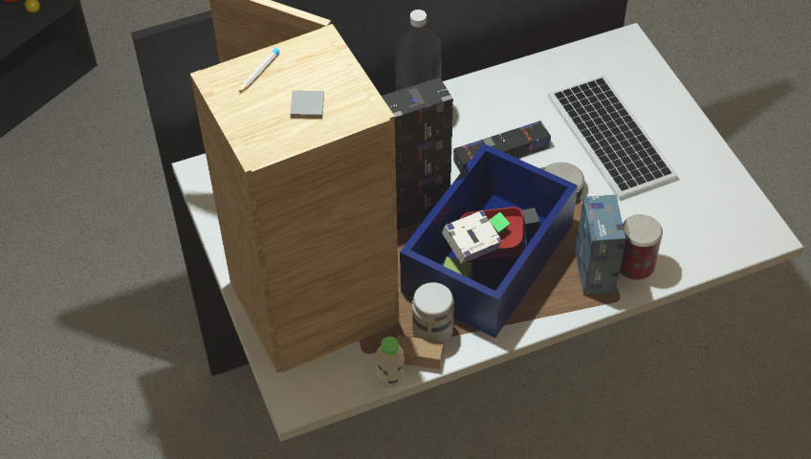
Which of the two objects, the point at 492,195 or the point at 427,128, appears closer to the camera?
the point at 427,128

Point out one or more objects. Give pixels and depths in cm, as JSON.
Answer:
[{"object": "keyboard", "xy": [612, 137], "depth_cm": 267.9}, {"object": "box", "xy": [471, 236], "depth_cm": 240.1}]

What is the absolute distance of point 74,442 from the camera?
3.295 m

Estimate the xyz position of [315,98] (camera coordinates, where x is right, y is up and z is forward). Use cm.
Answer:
(-13.5, 19.6, 201.2)

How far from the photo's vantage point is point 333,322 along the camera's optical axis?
232.5 cm

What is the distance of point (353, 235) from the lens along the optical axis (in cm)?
216.6

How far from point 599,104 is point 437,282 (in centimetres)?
60.0

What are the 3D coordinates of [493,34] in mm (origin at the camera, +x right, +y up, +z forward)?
(186, 414, 2853)

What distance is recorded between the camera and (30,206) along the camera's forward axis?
12.322ft

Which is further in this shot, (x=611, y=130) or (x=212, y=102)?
(x=611, y=130)

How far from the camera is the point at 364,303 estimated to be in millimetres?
2327

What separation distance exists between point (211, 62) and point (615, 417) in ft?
4.580

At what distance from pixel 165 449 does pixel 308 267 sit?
128.0 cm

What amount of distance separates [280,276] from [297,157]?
0.270 metres

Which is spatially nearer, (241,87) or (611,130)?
(241,87)

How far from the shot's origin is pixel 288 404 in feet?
7.638

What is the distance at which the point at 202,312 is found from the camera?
3188mm

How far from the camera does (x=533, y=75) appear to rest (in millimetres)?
2810
